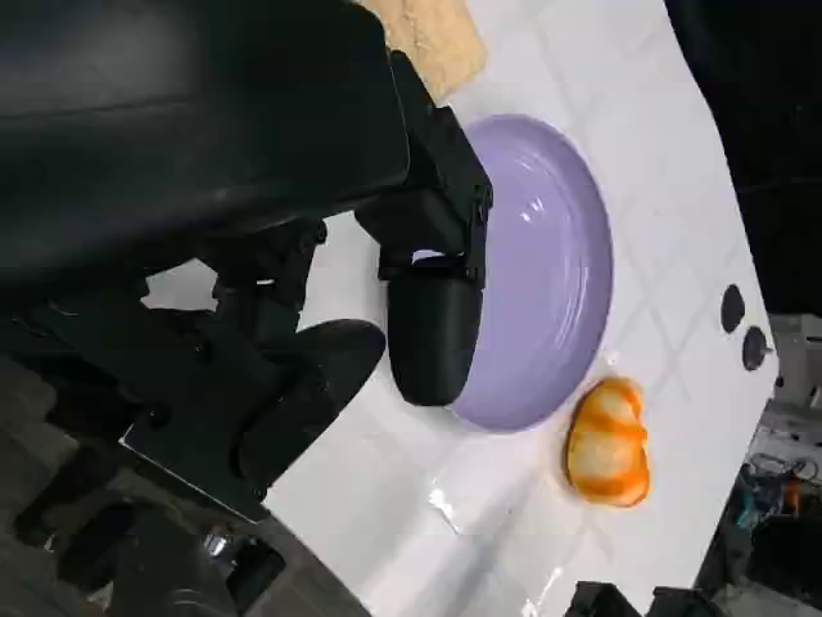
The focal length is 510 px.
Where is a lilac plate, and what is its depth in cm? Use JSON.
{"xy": [546, 302], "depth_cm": 36.7}
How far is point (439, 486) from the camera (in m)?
0.322
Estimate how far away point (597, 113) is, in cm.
39.7
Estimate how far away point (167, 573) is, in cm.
46.0
